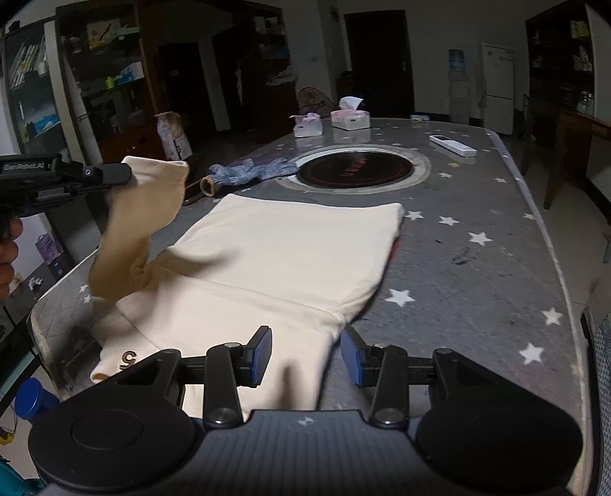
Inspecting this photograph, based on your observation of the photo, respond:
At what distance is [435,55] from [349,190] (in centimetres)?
473.2

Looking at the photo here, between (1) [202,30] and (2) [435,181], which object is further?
(1) [202,30]

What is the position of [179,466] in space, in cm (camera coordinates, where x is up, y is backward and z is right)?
(-3.6, -3.7, -2.2)

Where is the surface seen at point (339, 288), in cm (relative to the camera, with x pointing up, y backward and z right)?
(-2.3, -25.7, 3.1)

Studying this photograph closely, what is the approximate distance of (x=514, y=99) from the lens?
281.6cm

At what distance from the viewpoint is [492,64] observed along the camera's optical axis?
2.631m

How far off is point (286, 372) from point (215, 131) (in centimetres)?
533.0

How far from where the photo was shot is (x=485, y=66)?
271.3 centimetres

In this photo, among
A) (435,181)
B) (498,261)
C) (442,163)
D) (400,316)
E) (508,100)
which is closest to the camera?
(400,316)

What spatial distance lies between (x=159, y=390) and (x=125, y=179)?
0.209 meters

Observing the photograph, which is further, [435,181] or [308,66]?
[308,66]

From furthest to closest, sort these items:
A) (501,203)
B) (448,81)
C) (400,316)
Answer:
(448,81)
(501,203)
(400,316)

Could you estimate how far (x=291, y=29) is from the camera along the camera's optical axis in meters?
3.199

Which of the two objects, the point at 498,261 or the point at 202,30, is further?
the point at 202,30

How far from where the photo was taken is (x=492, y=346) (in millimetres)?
185

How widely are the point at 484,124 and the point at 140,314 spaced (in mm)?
4699

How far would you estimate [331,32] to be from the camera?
3.306 m

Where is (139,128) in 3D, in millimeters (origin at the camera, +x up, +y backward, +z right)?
(1109, -1850, -1359)

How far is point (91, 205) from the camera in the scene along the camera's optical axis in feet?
5.102

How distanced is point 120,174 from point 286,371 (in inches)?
8.17

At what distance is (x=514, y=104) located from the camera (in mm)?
2864

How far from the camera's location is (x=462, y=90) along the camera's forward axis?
3362 millimetres

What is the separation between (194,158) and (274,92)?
6.620 ft
